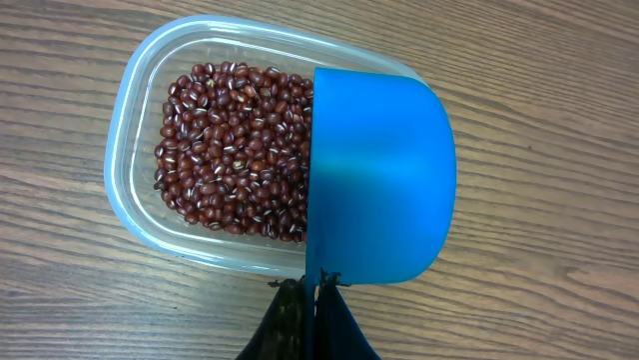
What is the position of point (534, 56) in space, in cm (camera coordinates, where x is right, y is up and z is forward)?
(17.7, 9.9, 26.0)

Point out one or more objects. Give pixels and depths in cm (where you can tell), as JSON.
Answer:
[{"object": "blue scoop", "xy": [379, 180]}, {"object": "maroon beans", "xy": [235, 150], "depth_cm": 17.0}, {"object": "clear tub", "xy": [127, 110]}]

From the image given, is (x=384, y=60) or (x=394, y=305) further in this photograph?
(x=394, y=305)

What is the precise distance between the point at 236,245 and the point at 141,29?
0.163 m

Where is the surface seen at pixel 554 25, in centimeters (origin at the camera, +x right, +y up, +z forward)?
(19.6, 12.6, 26.4)

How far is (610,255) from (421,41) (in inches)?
9.26

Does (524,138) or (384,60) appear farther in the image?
(524,138)

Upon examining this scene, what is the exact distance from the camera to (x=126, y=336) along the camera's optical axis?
0.206m

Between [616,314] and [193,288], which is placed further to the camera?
[616,314]

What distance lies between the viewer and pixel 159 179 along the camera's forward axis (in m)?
0.170

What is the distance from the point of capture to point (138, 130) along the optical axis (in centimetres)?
15.0

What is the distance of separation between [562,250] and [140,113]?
0.314m

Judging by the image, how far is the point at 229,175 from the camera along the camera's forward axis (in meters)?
0.170

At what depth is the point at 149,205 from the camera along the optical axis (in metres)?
0.155

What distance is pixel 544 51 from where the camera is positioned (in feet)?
0.859

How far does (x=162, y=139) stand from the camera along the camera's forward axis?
0.173 meters

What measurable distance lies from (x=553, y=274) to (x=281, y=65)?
10.38 inches

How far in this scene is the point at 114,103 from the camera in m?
0.209
